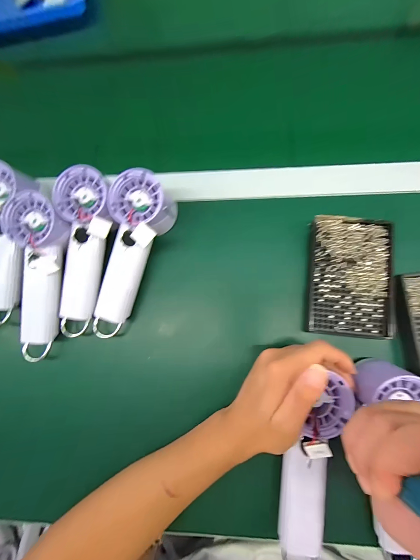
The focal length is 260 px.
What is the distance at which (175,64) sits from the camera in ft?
1.35

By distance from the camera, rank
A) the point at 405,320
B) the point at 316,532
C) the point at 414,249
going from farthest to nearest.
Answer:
the point at 414,249
the point at 405,320
the point at 316,532

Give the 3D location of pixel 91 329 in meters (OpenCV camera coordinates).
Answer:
(-0.147, 0.062, 0.318)

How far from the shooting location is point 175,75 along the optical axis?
16.36 inches

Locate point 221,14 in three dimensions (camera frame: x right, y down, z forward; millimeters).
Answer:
(18, -415, 414)

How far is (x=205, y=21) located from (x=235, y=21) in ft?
0.16

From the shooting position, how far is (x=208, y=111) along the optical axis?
453mm

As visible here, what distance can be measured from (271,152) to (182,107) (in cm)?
18.6

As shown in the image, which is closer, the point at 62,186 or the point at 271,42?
the point at 62,186

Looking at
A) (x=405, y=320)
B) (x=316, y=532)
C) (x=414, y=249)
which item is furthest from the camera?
(x=414, y=249)

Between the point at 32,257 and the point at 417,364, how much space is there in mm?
452

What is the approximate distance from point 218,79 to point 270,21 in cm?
11.7

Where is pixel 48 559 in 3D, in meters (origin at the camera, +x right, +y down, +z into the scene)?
(-0.150, 0.260, 0.234)

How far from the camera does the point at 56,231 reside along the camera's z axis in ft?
1.00

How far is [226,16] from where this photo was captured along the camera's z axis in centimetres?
41.7

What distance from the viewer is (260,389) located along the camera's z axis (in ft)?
0.77

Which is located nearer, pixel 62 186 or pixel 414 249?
pixel 62 186

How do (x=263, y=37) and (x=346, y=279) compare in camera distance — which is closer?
(x=346, y=279)

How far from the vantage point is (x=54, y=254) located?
1.022ft

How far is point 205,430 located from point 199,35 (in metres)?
0.56

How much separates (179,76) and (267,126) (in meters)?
0.18

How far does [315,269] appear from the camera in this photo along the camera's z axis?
305 millimetres

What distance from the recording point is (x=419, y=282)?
0.28 metres
